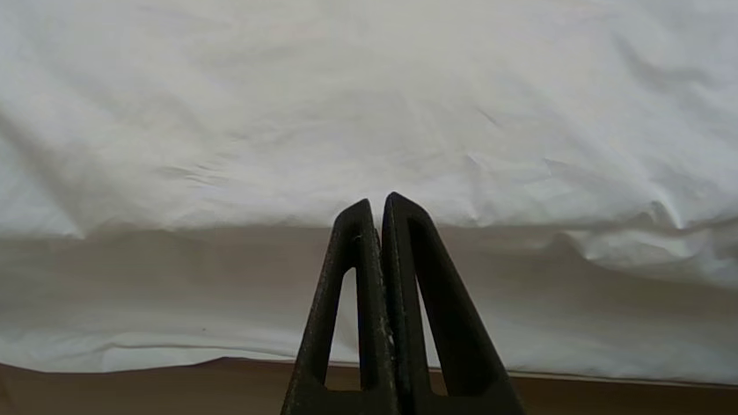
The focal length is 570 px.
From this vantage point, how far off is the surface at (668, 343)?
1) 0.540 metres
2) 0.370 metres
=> 1) 0.540 metres
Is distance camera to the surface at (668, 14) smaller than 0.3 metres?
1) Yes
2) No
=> 2) No
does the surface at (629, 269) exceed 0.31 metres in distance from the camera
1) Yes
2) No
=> 1) Yes
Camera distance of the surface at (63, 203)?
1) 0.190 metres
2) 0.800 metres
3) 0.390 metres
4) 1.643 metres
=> 3) 0.390 metres
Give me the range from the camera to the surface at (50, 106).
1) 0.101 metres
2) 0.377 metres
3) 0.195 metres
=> 2) 0.377 metres
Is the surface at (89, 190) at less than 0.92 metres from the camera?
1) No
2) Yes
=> 2) Yes
